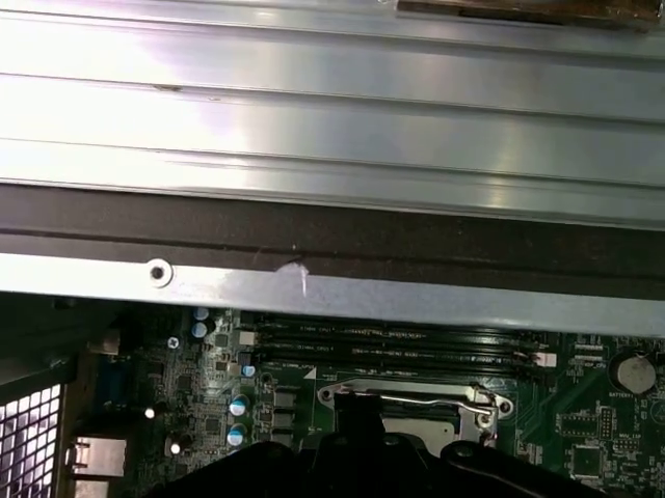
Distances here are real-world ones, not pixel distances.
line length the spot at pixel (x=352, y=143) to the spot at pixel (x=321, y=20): 7.4 centimetres
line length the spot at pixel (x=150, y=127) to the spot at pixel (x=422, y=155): 16.3 centimetres
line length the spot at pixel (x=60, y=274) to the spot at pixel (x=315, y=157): 18.9 centimetres
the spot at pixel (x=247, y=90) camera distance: 24.3 centimetres
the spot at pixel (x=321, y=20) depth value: 23.9 centimetres
